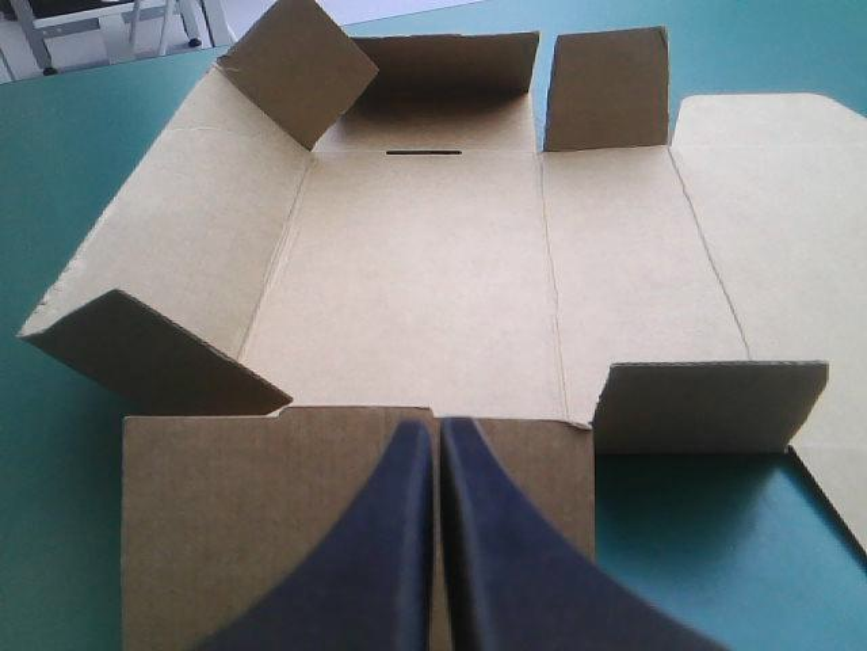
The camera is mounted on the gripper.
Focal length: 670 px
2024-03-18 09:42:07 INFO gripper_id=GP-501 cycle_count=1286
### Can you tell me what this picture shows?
An unfolded piece of brown cardboard packaging with several raised flaps lies on a green surface, with two dark gripper fingers in front of it.

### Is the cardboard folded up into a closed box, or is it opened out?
Opened out

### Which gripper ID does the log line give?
GP-501

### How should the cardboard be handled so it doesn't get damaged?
Hold it gently by the panels and fold the flaps only along their creases.

